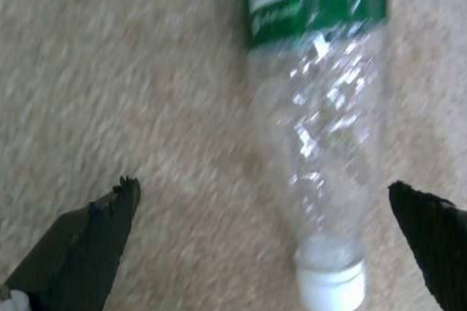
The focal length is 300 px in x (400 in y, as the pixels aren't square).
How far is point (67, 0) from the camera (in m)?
0.105
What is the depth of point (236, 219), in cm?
14.6
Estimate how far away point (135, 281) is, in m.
0.121
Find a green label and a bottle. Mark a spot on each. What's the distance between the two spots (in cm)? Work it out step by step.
Green label: at (291, 2), depth ≈ 10.4 cm
Bottle: at (316, 27), depth ≈ 10.4 cm
Difference in the image plane ≈ 1.1 cm
Depth difference = 10.4 - 10.4 = 0.0 cm
Total distance = √(difference in the image plane² + depth difference²) = √(1.1² + 0.0²) = 1.1 cm
